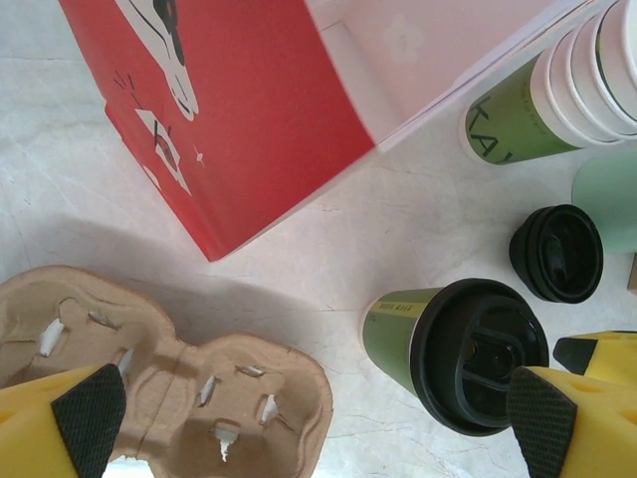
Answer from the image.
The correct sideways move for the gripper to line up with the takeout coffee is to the right.
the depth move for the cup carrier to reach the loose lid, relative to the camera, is farther
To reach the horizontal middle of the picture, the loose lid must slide left.
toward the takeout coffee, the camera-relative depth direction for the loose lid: closer
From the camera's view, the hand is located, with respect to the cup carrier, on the right.
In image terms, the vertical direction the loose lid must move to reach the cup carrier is down.
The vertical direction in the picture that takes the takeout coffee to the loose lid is up.
